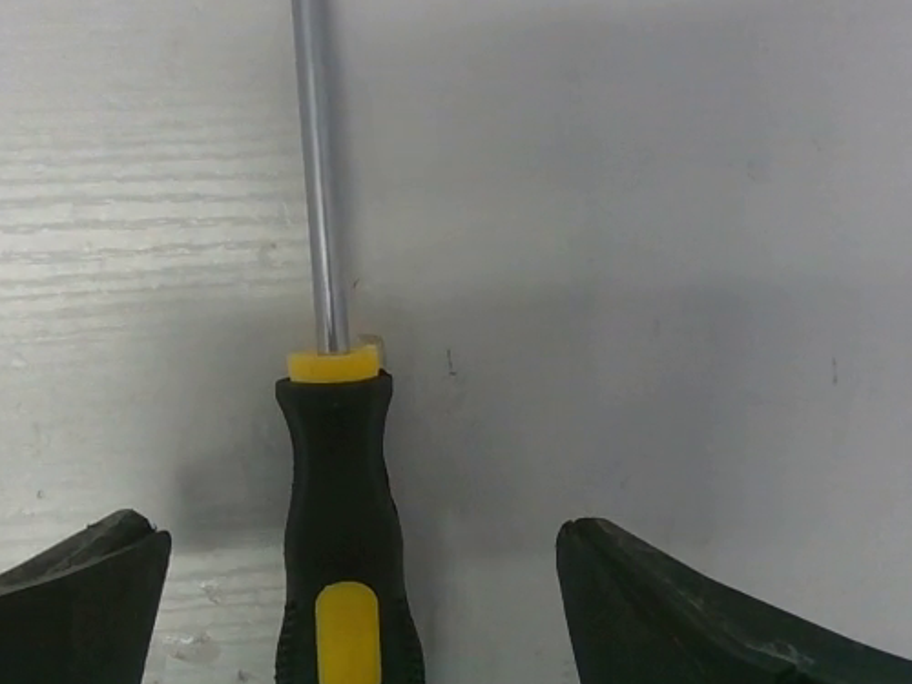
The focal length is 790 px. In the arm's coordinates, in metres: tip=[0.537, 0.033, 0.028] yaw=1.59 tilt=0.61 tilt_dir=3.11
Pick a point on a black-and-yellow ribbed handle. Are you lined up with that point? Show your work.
Black-and-yellow ribbed handle: pixel (347, 613)
Spot straight below the gripper: (357, 526)
Error right in the image ≈ -0.002 m
Error up in the image ≈ -0.014 m
Image right, in the arm's axes = (cos(yaw), sin(yaw)) = (cos(1.59), sin(1.59)) = (-0.019, 1.000)
Image up, in the arm's axes = (-sin(yaw), cos(yaw)) = (-1.000, -0.019)
Move = error right · image right + error up · image up = -0.002 · (-0.019, 1.000) + (-0.014) · (-1.000, -0.019) = (0.014, -0.002) m
Goal = tip + move = (0.537, 0.033) + (0.014, -0.002) = (0.551, 0.031) m
Distance to move = √(0.014² + (-0.002)²) = 0.014 m
Lined up (within 0.02 m)? 0.014 < 0.02, so yes
